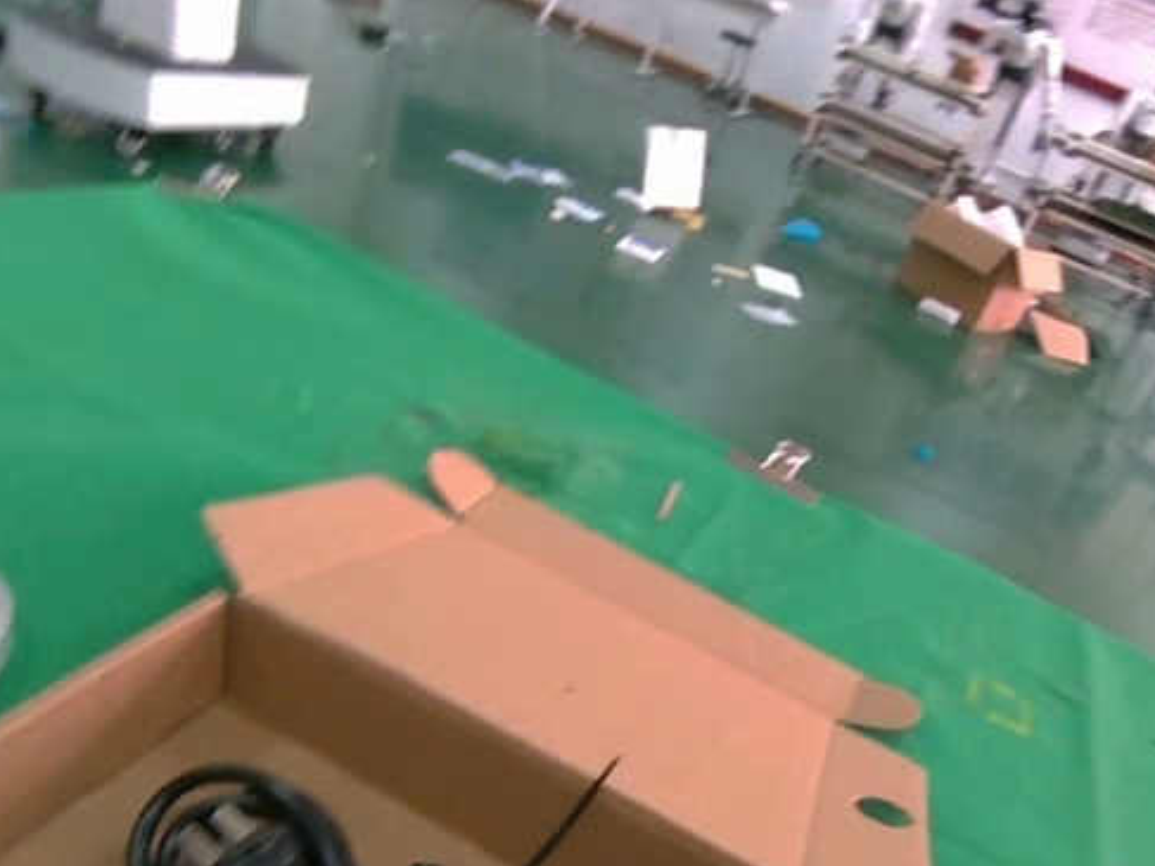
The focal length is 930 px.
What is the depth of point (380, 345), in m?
0.651
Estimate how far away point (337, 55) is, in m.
4.504
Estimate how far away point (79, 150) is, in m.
2.389
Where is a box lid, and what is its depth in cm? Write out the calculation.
Location: (482, 608)
Endpoints: (286, 493), (929, 836)
Span in the image = √((929 − 286)² + (836 − 493)²) = 729 px
Real span ≈ 32.1 cm
Depth = focal length × real span ÷ span in the image = 930 × 32.1 ÷ 729 = 41.0 cm
